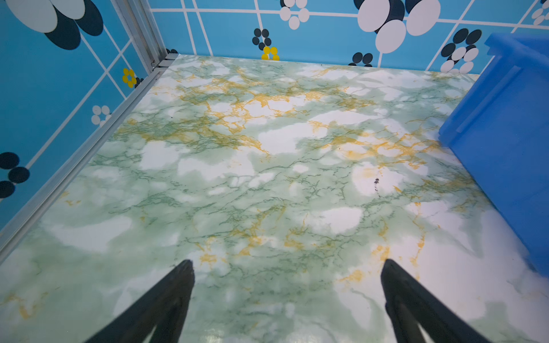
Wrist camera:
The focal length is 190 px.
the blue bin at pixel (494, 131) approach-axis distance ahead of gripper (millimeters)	125
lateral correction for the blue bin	right
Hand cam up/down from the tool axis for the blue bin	up
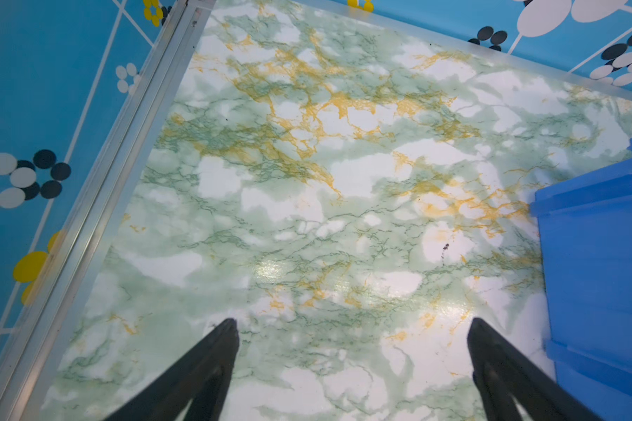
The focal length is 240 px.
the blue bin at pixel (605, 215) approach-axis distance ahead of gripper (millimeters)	115
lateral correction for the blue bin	right
